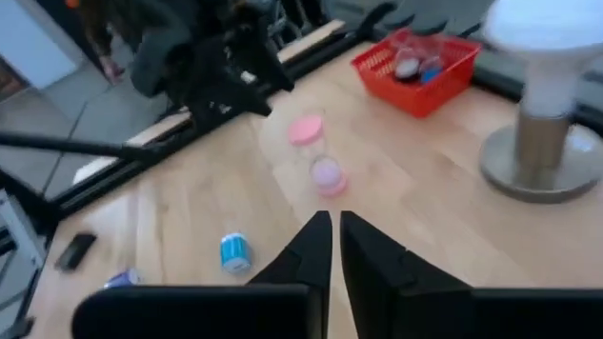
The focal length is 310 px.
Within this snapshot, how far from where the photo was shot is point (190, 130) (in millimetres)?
631

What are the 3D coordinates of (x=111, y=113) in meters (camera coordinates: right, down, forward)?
(-2.101, -0.617, 3.419)

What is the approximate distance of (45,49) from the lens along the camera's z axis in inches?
168.06

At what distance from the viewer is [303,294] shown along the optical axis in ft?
0.114

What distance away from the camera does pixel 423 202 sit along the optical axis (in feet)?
1.089

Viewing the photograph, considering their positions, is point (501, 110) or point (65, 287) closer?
point (501, 110)

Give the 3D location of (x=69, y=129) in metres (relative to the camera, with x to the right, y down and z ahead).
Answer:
(-2.678, -0.455, 3.547)

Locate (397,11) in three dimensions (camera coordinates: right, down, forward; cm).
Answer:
(13.8, -22.7, 44.3)

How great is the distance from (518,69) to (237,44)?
350 mm

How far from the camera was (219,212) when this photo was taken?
44.8cm

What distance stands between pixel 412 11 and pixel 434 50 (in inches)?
2.77

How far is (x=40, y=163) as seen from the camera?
326.2 centimetres

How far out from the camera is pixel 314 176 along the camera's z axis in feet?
1.270

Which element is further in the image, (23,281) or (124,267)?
(23,281)

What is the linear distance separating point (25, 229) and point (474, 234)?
68.9 centimetres

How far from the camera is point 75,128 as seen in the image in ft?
11.567

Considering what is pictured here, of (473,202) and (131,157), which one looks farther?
(131,157)

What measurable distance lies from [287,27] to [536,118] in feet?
7.339

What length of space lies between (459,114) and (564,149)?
139mm

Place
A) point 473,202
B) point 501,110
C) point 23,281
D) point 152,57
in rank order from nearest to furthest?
point 152,57 < point 473,202 < point 501,110 < point 23,281

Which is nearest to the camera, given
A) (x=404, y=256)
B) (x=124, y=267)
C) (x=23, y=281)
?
(x=404, y=256)

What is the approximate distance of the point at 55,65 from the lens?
4403 millimetres

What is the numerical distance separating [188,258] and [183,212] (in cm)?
9.5
